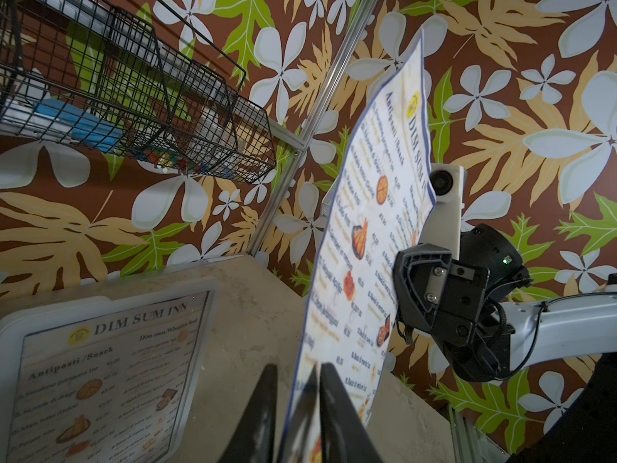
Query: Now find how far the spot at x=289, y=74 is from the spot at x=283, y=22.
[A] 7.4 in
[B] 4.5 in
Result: B
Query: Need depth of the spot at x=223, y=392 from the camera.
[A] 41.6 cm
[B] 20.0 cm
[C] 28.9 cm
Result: A
